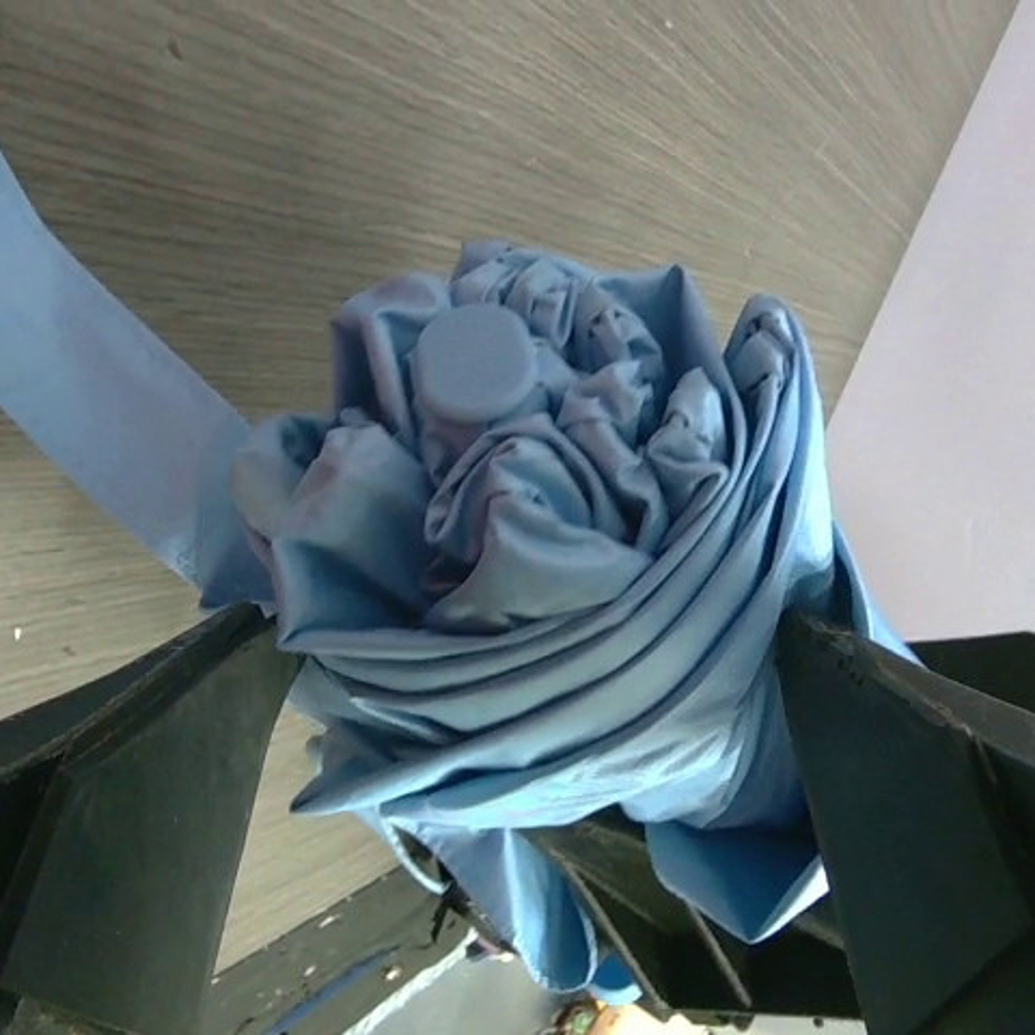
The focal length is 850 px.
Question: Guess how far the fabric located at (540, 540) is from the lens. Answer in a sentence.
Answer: The distance between the camera and the fabric located at (540, 540) comes out to 10.7 cm.

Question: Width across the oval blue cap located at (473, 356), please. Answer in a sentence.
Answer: The real width of the oval blue cap located at (473, 356) is roughly 1.6 cm.

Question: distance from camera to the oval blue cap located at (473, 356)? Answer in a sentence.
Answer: In this image, the depth of the oval blue cap located at (473, 356) is roughly 11.0 cm.

